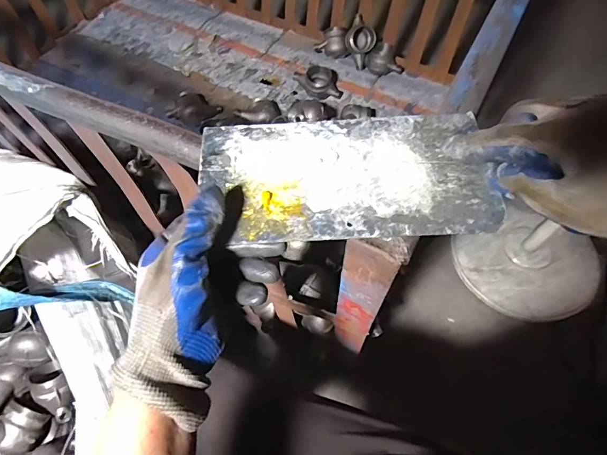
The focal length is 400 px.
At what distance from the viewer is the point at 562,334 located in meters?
1.025

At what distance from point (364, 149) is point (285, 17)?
1242 mm

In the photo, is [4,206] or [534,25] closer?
[4,206]

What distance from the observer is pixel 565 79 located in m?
1.835

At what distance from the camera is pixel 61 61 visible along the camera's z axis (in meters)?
1.296

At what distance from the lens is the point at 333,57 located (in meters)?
1.313

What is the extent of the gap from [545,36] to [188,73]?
5.316 feet

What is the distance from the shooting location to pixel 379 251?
323 millimetres

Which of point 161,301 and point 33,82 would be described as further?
point 33,82

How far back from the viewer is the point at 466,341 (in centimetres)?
103.6

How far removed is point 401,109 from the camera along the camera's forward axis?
47.83 inches

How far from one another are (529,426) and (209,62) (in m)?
1.349

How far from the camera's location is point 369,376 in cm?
111.8

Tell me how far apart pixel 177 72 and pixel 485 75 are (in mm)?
1132

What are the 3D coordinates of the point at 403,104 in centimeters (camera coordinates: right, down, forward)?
(30.1, -37.1, 122.5)

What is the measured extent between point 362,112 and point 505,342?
2.320 feet

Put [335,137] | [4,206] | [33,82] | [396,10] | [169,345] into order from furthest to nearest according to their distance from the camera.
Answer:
[396,10], [4,206], [33,82], [335,137], [169,345]

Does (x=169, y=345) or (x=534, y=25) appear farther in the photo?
(x=534, y=25)

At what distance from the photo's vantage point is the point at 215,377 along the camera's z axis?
17.95 inches

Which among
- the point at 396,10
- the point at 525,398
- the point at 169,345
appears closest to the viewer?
the point at 169,345

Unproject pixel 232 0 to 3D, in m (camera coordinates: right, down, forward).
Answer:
(-0.257, -0.824, 1.449)

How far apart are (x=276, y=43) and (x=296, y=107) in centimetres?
44.4

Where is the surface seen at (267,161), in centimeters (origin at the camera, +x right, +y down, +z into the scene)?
(-3.0, -5.5, 33.4)
